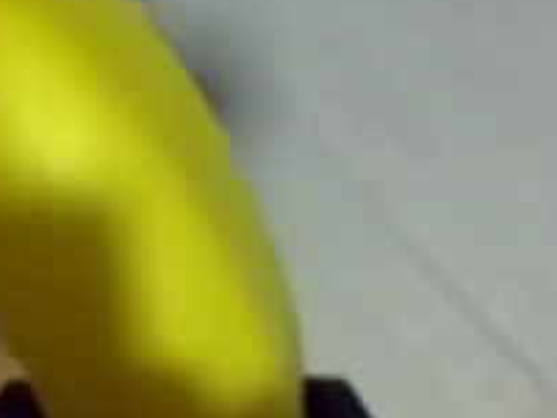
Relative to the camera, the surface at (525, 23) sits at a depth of 38.3 centimeters.
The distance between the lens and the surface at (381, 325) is 37.7 centimeters.
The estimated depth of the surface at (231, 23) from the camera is 34.9 centimeters.
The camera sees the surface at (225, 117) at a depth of 35.1 centimeters.
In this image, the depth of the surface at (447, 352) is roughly 38.7 centimeters.
